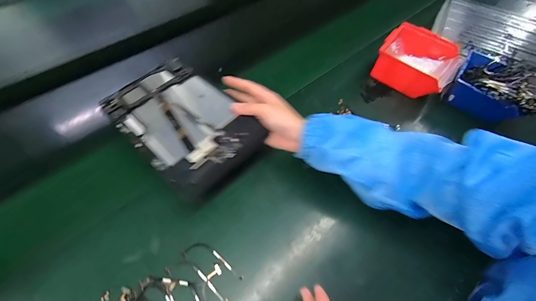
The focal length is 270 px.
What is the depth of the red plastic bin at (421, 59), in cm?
53.4
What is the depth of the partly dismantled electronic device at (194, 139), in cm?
39.9
